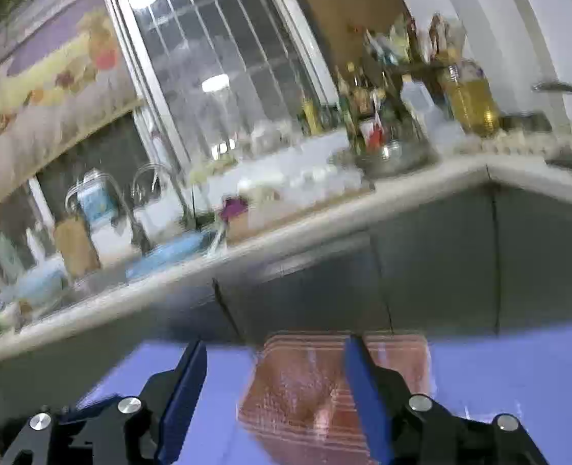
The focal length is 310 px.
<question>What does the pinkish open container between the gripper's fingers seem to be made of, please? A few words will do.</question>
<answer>It looks like plastic.</answer>
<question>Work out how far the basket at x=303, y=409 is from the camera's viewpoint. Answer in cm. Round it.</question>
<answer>29 cm from the camera.</answer>
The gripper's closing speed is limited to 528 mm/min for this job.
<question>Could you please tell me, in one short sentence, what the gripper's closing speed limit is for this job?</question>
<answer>The gripper's closing speed limit is 528 mm/min.</answer>
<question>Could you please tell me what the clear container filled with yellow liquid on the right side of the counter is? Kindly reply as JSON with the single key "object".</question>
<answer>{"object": "bottle"}</answer>
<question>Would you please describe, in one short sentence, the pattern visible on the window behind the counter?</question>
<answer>The window is crossed by a grid of thin bars.</answer>
